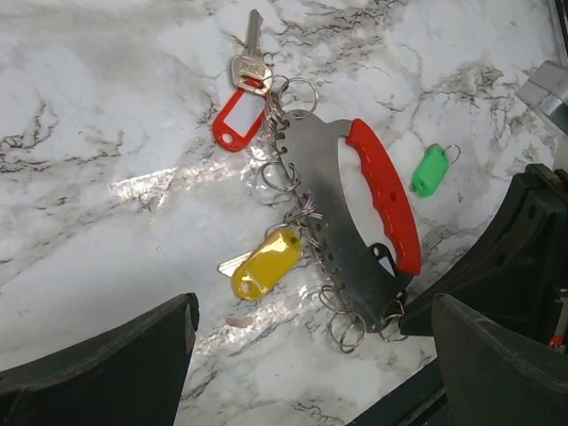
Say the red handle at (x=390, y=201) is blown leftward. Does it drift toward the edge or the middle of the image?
The middle

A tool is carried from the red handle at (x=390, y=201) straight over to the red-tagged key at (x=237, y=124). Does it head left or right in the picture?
Left

